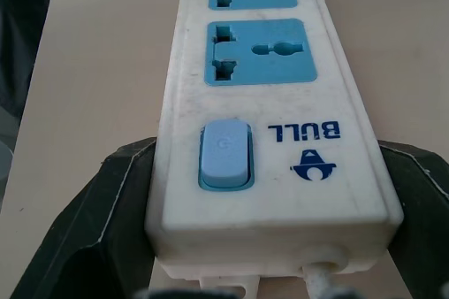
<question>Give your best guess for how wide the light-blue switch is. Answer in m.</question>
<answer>Close to 0.010 m.</answer>
